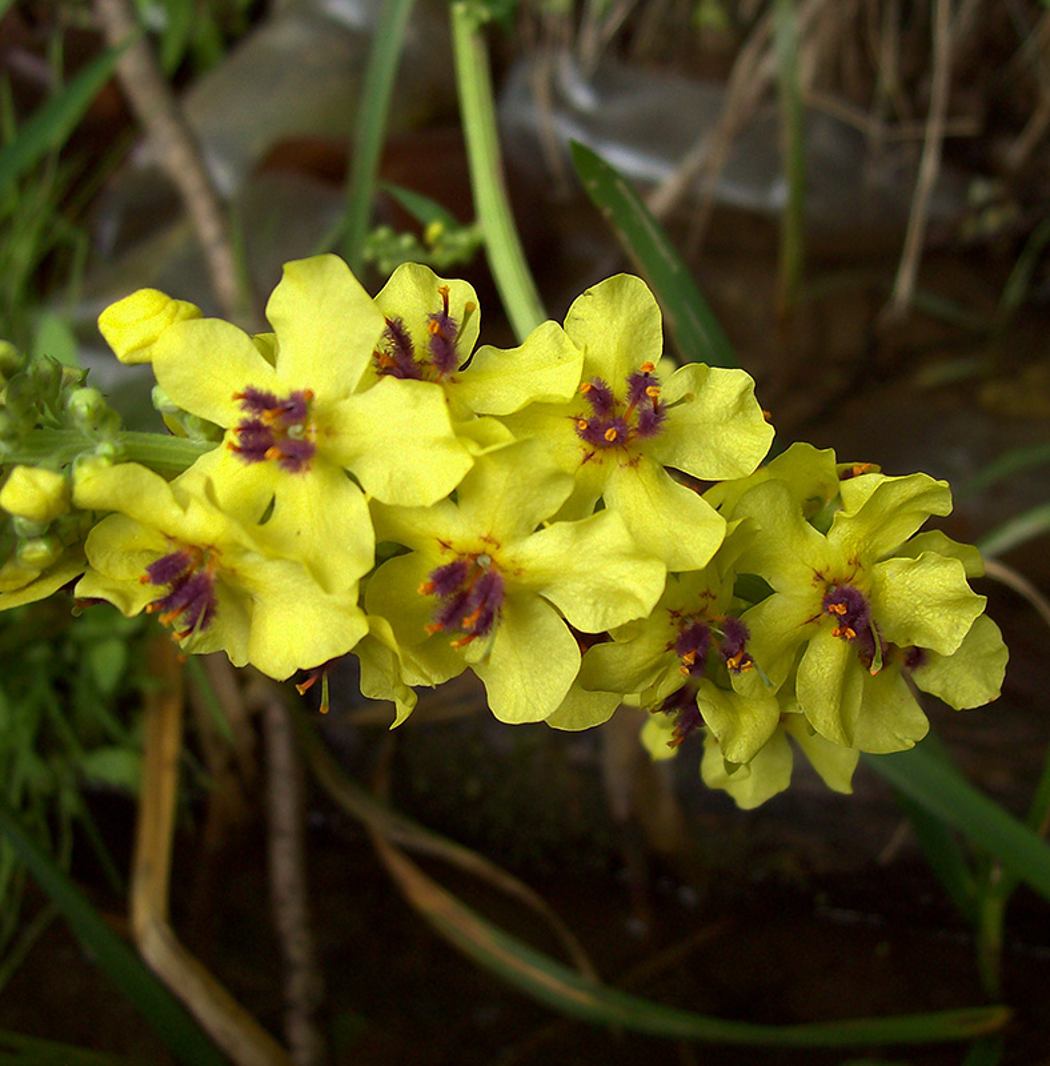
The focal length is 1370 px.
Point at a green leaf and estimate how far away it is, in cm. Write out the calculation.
Pixel: (654, 261)
Opposite edges: (577, 141), (724, 365)
Span in the image = √((724 − 577)² + (365 − 141)²) = 268 px
True span ≈ 2.4 cm
Distance = focal length × true span ÷ span in the image = 1370 × 2.4 ÷ 268 = 12.3 cm
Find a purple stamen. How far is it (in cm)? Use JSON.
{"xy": [465, 597], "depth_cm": 9.2}
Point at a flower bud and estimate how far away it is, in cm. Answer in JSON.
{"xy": [141, 323], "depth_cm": 9.5}
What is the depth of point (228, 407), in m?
0.093
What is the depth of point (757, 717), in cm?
9.7
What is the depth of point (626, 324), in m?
0.098
